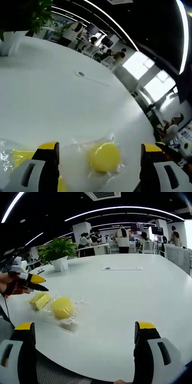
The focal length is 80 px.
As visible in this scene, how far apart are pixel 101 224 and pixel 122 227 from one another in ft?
13.199

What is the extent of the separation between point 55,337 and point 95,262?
0.716 m

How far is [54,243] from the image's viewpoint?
59.4 cm

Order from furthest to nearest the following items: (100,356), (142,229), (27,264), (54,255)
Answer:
(142,229)
(54,255)
(27,264)
(100,356)

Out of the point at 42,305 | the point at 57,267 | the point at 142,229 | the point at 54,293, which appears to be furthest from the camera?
the point at 142,229

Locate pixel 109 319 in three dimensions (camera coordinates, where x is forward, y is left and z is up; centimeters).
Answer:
(24.1, -4.3, -9.3)

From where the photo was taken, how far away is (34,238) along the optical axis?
371.3 cm

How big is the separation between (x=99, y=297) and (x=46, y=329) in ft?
0.774

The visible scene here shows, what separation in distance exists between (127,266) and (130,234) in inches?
100.29

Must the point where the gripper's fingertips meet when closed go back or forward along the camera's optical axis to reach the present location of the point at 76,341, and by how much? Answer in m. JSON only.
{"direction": "forward", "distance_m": 0.058}

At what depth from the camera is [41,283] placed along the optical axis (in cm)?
57.6

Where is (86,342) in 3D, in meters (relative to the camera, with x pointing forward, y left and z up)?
(0.183, 0.021, -0.141)

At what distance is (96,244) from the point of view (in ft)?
11.929

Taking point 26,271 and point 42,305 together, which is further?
point 42,305

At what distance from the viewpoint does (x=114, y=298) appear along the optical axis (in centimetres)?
31.8

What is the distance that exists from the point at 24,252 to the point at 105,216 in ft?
20.129

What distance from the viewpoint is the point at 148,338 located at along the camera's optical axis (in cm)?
6.0

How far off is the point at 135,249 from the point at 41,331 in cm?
343.7

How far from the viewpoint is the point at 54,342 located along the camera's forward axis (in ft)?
0.596

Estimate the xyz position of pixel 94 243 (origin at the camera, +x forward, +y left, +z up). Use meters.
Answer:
(3.617, 0.035, 2.117)

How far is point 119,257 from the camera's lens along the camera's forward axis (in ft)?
2.738

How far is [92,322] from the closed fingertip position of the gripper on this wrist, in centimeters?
12.1

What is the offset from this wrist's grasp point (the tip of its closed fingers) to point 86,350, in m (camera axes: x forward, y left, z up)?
(0.033, 0.012, -0.100)

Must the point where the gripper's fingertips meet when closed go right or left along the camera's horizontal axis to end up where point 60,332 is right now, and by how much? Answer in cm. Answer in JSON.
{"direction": "left", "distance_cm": 9.8}

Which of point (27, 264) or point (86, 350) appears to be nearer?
point (86, 350)

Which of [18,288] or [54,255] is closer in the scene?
[18,288]

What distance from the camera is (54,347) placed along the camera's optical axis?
6.55 inches
